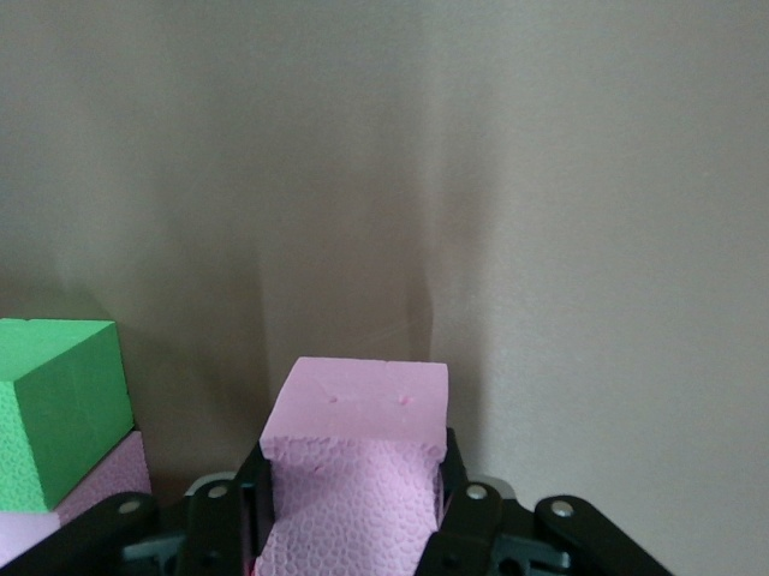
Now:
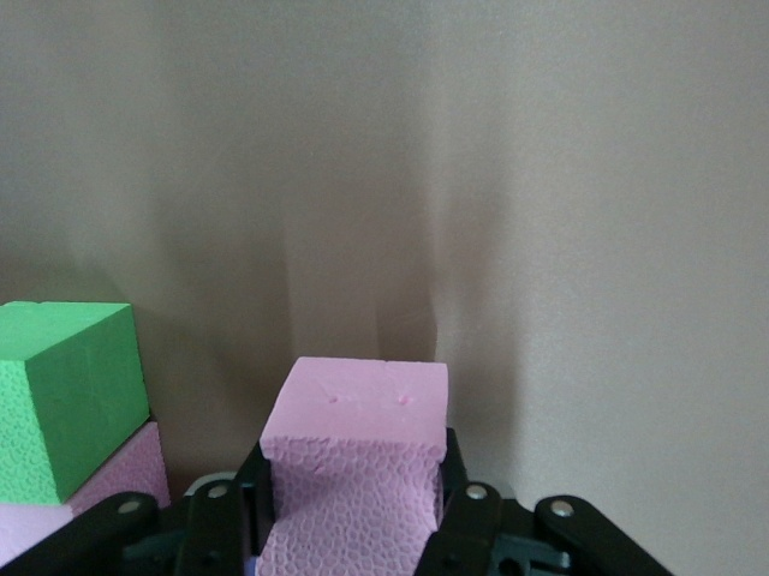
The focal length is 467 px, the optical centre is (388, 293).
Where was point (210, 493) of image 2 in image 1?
on the gripper
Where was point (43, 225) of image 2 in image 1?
[31, 247]
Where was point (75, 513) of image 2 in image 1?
[62, 519]
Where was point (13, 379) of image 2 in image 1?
[3, 398]
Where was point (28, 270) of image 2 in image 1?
[16, 289]
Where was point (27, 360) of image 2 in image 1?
[16, 380]
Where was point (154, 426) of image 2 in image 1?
[138, 435]
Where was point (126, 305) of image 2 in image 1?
[111, 322]
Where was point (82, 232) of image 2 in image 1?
[68, 254]
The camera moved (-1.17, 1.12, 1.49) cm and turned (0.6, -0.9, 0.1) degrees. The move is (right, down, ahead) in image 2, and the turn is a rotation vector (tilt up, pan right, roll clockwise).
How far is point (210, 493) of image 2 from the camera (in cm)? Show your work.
In image 1: it moves with the camera, so can't triangulate
Depth: about 11.5 cm
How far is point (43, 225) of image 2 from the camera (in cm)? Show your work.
In image 1: (31, 247)
Lens distortion: small
Corrected for the turn = (31, 247) rotated by (-0.6, 0.9, -0.1) degrees = (43, 253)
Shift in y = 253 - 225 = 28 px
Pixels from centre = 253 - 293 = -40 px
Depth = (focal length * move down - pixels from centre * move ahead) / shift = (467 * 1.12 - (-40) * 1.49) / 28 = (523.04 - (-59.6)) / 28 = 582.64 / 28 = 20.8 cm
